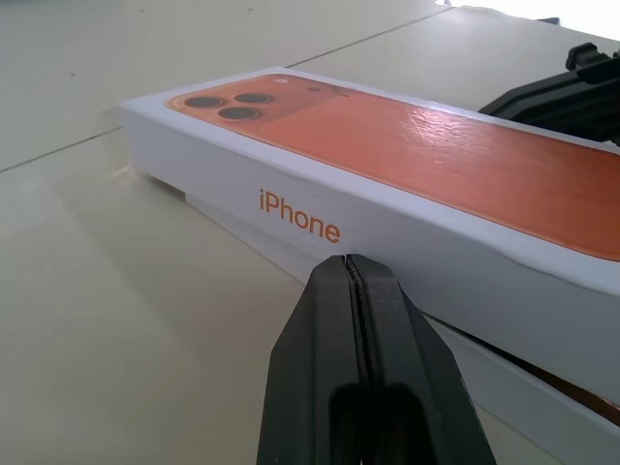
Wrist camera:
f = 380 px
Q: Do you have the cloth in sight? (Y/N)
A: N
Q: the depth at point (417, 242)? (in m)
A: about 0.090 meters
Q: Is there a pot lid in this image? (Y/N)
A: N
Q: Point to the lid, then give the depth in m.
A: (466, 156), 0.121 meters
